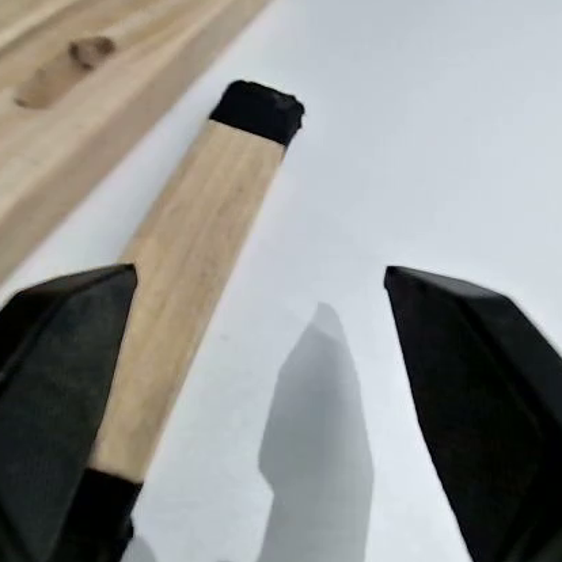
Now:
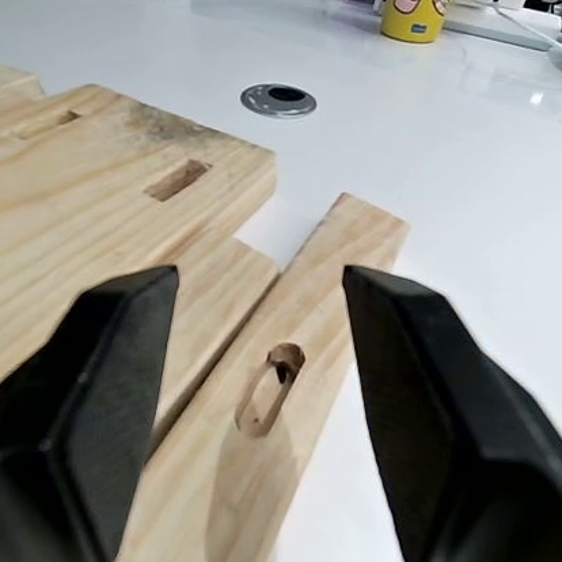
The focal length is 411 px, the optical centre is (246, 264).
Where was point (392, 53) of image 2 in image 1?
out of view
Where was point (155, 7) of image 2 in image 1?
out of view
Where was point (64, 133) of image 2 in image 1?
out of view
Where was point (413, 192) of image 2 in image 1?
out of view
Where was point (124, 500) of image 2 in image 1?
on the gripper
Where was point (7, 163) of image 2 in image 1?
out of view
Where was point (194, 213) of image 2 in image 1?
out of view
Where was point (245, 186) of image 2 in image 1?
out of view
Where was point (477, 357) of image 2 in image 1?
on the gripper
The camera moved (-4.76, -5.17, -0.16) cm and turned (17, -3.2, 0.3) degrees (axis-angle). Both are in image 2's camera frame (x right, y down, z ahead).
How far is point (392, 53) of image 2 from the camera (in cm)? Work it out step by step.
Same point in image 1: out of view, so can't triangulate
Depth ≈ 43.2 cm
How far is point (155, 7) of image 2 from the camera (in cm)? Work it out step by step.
Same point in image 1: out of view, so can't triangulate
Depth ≈ 48.7 cm
